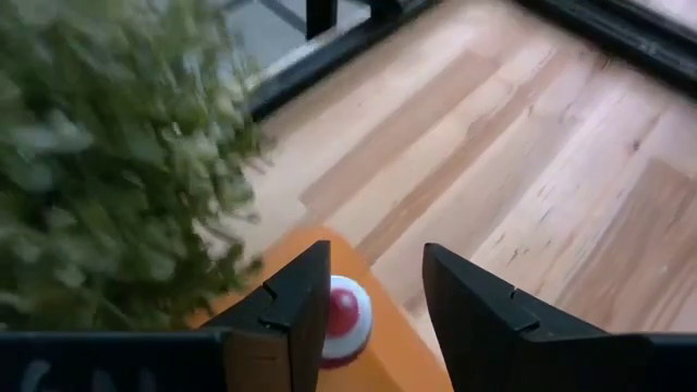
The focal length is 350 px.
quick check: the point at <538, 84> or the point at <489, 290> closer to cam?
the point at <489, 290>

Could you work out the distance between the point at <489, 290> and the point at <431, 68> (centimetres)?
around 29.3 centimeters

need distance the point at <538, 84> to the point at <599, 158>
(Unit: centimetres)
around 8.8 centimeters

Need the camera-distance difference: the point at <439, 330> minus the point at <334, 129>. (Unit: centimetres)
around -19.2 centimeters

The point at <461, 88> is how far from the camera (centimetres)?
around 31.6 centimeters

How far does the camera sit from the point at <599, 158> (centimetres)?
around 28.6 centimeters

